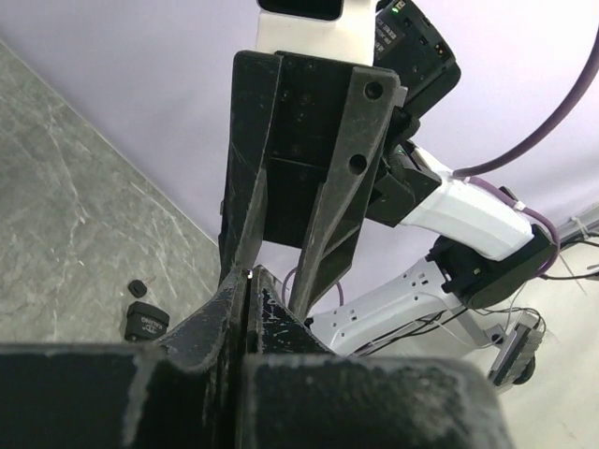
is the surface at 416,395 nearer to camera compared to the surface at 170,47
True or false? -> true
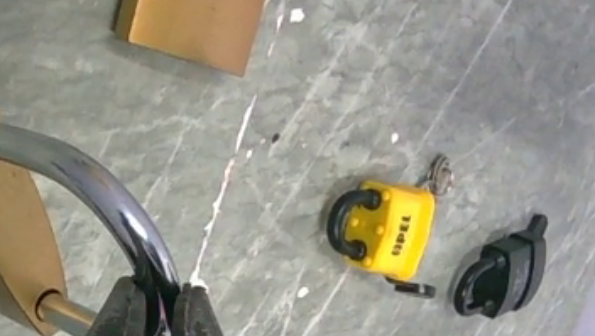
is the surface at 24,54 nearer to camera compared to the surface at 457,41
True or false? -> true
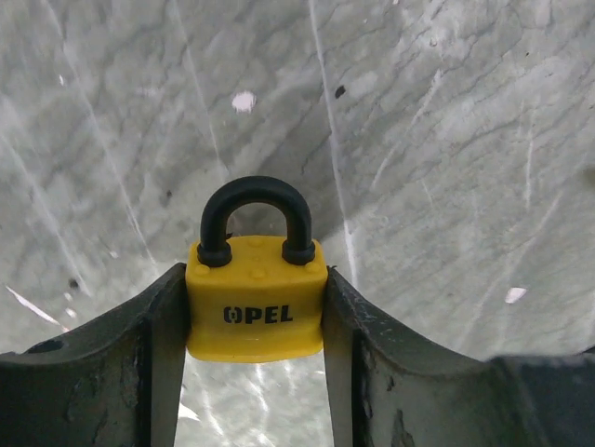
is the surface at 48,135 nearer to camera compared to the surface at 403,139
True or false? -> true
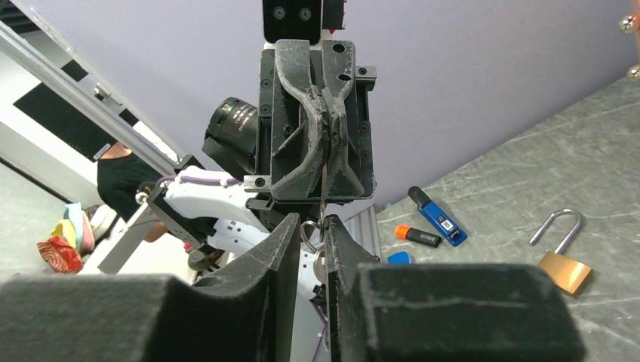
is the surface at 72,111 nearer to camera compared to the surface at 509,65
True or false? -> false
